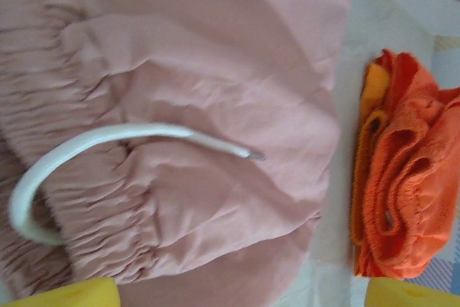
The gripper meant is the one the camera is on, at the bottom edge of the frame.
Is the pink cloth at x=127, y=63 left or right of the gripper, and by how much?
For the pink cloth at x=127, y=63: 2.1 in left.

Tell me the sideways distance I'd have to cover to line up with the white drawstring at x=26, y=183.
My estimate is 3.5 in left.

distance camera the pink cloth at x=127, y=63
I'd estimate 5.4 in.

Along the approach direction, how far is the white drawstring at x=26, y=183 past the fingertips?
The white drawstring at x=26, y=183 is 1.7 in ahead.

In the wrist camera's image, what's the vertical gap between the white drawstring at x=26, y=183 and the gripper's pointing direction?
About 0.7 in up.

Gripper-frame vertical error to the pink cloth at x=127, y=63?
Looks like 2.4 in up.

